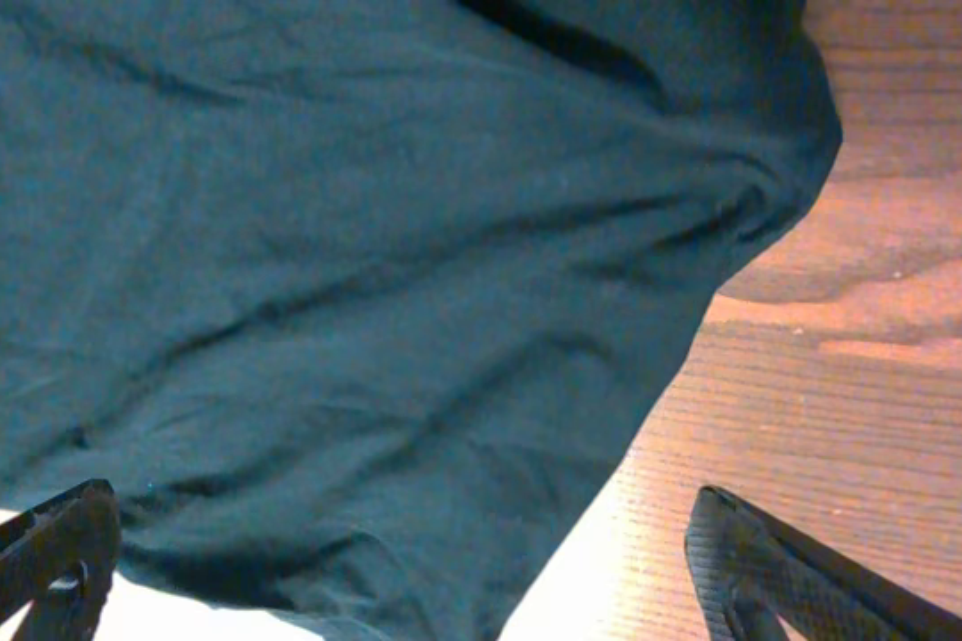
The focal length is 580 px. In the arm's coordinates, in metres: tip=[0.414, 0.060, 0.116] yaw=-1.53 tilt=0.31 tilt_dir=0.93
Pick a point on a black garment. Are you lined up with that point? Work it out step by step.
Black garment: pixel (323, 241)
Spot straight below the gripper: (488, 336)
Gap right in the picture ~ -0.064 m
Gap up in the picture ~ 0.033 m
Picture right, in the arm's axes = (cos(yaw), sin(yaw)) = (cos(-1.53), sin(-1.53)) = (0.041, -0.999)
Picture up, in the arm's axes = (-sin(yaw), cos(yaw)) = (0.999, 0.041)
Move = gap right * picture right + gap up * picture up = -0.064 * (0.041, -0.999) + 0.033 * (0.999, 0.041) = (0.030, 0.065) m
Goal = tip + move = (0.414, 0.060) + (0.030, 0.065) = (0.444, 0.125) m
Distance to move = sqrt(0.030**2 + 0.065**2) = 0.072 m
Lined up (within 0.02 m)? 0.072 >= 0.02, so no
